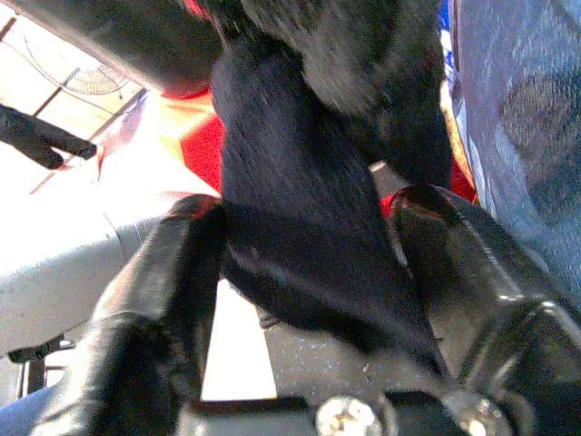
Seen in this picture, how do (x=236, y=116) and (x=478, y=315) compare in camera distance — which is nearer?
(x=478, y=315)

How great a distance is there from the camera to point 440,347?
0.076 m

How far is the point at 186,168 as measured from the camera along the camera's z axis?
486 mm

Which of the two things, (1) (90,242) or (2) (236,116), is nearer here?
(2) (236,116)

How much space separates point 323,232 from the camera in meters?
0.081

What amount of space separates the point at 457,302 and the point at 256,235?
0.047 meters

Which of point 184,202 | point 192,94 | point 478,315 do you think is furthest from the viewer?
point 192,94

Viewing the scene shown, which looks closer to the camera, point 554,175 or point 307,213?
point 307,213

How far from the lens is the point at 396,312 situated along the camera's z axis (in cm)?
7.8

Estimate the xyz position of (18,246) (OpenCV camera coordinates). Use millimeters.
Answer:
(-158, 20, 210)

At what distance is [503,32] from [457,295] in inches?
11.35

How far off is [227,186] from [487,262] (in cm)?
5.9

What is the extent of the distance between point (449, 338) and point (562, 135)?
8.72 inches

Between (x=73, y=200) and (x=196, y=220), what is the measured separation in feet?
0.773

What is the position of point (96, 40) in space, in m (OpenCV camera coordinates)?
(-0.187, -0.164, 0.349)

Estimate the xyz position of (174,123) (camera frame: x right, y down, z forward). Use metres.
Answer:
(-0.148, -0.112, 0.463)

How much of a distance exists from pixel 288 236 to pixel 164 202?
21.1cm

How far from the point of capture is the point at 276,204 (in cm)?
8.5

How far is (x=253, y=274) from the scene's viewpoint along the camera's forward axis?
95mm

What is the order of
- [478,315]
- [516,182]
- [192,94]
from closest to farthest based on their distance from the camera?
[478,315], [516,182], [192,94]

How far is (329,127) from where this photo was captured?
8.2 cm

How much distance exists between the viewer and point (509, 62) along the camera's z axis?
28.1 centimetres

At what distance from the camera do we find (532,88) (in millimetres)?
255
